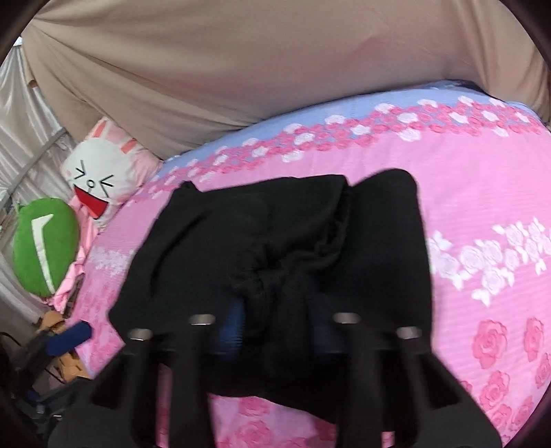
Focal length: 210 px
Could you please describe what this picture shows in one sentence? A dark gripper is in front of a crumpled black cloth on a bed with a pink floral sheet, with cushions to the left and a beige headboard behind.
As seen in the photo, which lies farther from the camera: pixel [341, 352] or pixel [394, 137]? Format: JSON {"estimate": "pixel [394, 137]"}
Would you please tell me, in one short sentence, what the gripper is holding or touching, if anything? The gripper is at the black cloth, but the blur makes it unclear whether it is holding it.
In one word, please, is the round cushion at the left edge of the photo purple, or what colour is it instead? Green
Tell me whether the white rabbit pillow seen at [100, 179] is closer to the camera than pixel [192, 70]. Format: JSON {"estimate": false}
